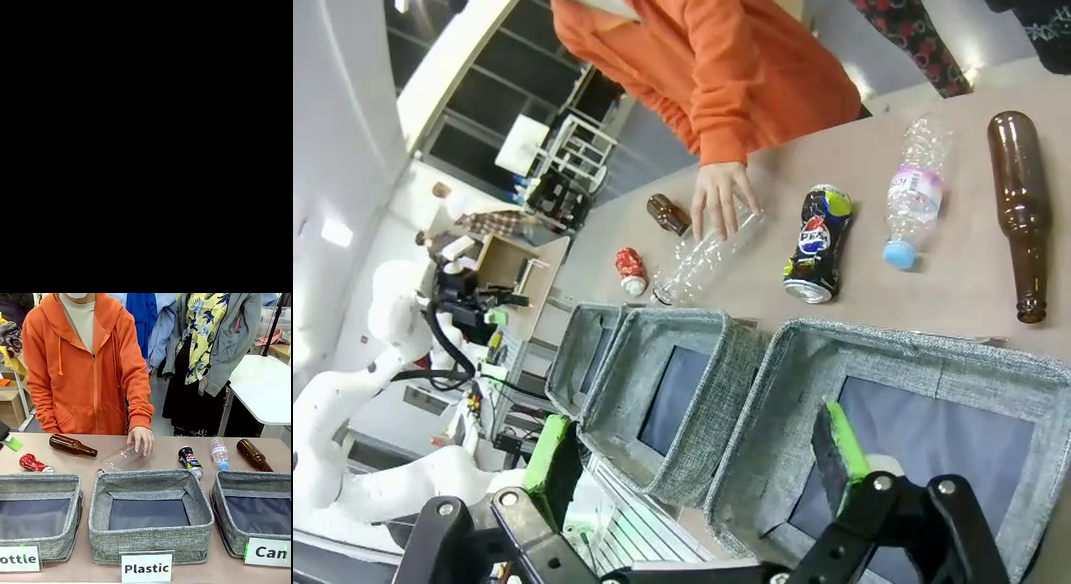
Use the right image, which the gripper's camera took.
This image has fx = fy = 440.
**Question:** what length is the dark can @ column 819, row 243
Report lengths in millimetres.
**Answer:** approx. 137 millimetres

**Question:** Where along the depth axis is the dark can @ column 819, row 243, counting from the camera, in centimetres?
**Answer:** approx. 46.6 centimetres

